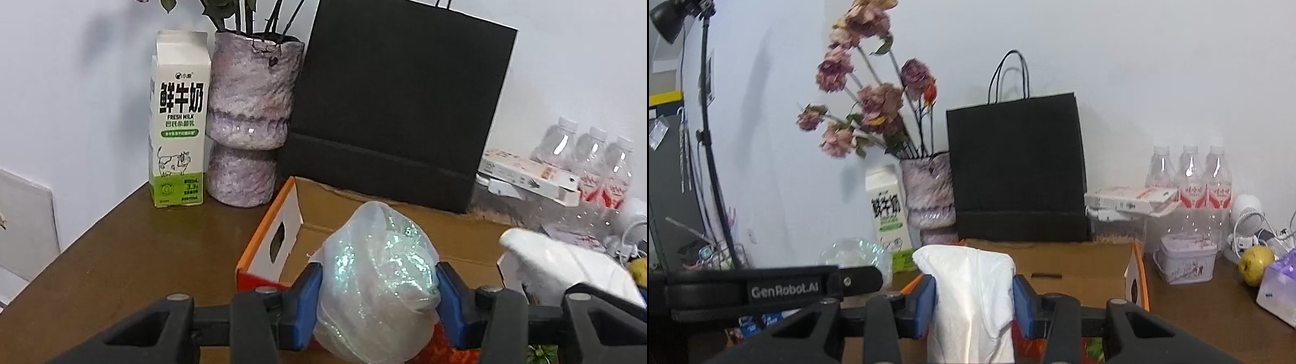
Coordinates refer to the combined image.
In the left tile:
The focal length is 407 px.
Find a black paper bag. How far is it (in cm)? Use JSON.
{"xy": [399, 103], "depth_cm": 50.8}
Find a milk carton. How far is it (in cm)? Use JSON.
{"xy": [178, 131], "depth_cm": 47.8}
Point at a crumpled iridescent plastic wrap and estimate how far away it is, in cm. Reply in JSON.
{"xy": [377, 289], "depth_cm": 13.4}
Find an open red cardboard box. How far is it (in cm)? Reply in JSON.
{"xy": [274, 245], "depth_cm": 41.8}
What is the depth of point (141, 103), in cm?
62.2
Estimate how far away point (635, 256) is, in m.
0.64
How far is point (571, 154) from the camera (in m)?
0.62
